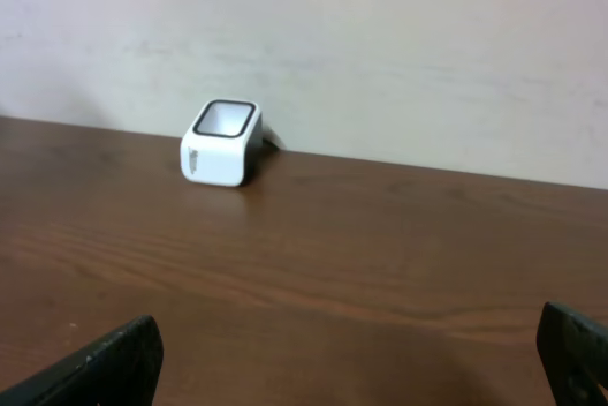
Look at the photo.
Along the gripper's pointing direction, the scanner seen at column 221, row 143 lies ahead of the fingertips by 39cm.
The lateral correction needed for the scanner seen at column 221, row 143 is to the left.
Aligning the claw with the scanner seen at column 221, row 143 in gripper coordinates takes 15cm left and 5cm down.
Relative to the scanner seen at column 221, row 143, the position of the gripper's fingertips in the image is lower.
